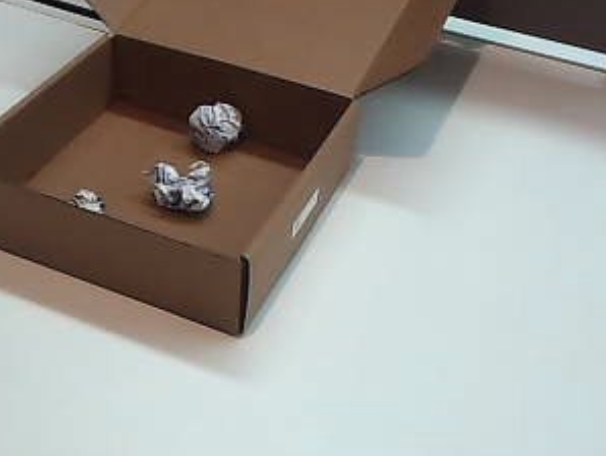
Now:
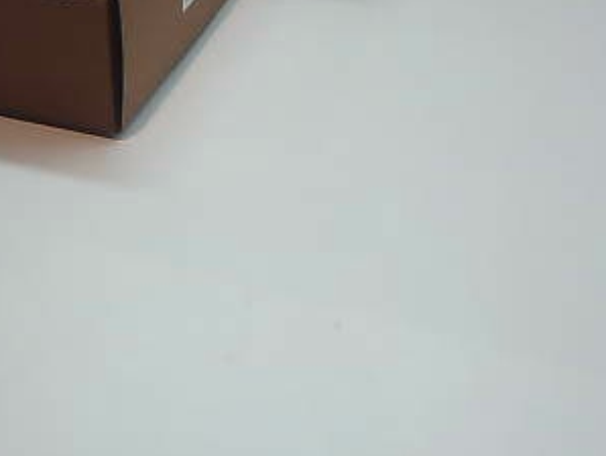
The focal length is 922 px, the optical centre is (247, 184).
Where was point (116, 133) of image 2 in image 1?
[240, 334]
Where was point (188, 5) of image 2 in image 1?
[297, 230]
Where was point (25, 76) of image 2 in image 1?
[181, 291]
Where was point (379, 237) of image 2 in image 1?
[409, 443]
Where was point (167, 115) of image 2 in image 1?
[274, 318]
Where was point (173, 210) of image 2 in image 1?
[273, 405]
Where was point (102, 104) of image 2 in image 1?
[231, 317]
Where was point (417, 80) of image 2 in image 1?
[458, 299]
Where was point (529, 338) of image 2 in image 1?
out of view
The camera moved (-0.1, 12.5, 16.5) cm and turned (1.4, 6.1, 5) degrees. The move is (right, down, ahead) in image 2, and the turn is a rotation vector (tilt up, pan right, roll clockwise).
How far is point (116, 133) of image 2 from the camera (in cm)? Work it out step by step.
Same point in image 1: (240, 334)
Lens distortion: small
With the camera's turn undone = (240, 334) rotated by (-1.4, -6.1, -5) degrees = (156, 362)
Parallax in y = 362 - 133 = 229 px
Pixels from centre = 362 - 184 = 178 px
Depth = (focal length * move down - pixels from centre * move ahead) / parallax = (922 * 12.5 - 178 * 16.5) / 229 = (11525 - 2937) / 229 = 8588 / 229 = 37.5 cm
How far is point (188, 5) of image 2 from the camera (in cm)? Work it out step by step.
Same point in image 1: (297, 230)
Lens distortion: small
With the camera's turn undone = (297, 230) rotated by (-1.4, -6.1, -5) degrees = (204, 252)
Parallax in y = 252 - 5 = 247 px
Pixels from centre = 252 - 184 = 68 px
Depth = (focal length * move down - pixels from centre * move ahead) / parallax = (922 * 12.5 - 68 * 16.5) / 247 = (11525 - 1122) / 247 = 10403 / 247 = 42.1 cm
